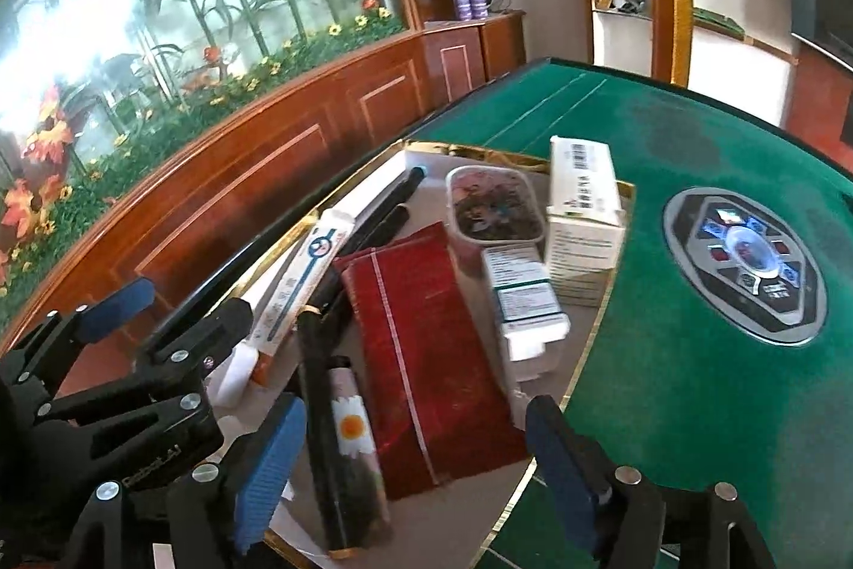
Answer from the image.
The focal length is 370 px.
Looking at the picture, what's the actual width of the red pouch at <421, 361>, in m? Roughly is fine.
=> 0.07 m
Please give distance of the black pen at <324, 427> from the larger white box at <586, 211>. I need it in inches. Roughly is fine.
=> 7 in
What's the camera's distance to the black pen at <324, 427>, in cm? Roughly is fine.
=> 18 cm
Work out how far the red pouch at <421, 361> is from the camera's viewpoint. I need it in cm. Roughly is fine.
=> 20 cm
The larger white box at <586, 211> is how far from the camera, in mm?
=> 181 mm
